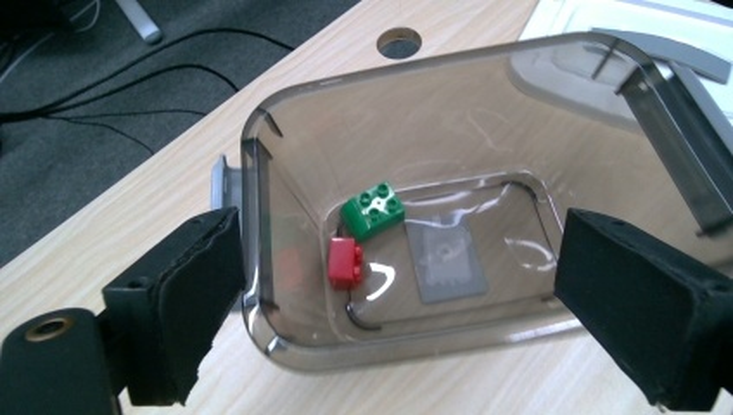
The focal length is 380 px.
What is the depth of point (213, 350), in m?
0.295
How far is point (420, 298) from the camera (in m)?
0.293
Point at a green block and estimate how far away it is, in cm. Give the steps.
Pixel: (372, 211)
Endpoints: (347, 224), (398, 199)
Span in pixels = √((398 − 347)² + (224 − 199)²) = 57 px
Actual span ≈ 4.6 cm
Depth = focal length × actual span / span in pixels = 380 × 4.6 / 57 = 30.7 cm
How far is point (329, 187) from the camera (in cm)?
31.5
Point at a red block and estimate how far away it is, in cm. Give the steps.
Pixel: (344, 251)
Endpoints: (345, 239), (345, 289)
Span in pixels = 289 − 239 = 50 px
Actual span ≈ 3.9 cm
Depth = focal length × actual span / span in pixels = 380 × 3.9 / 50 = 29.6 cm
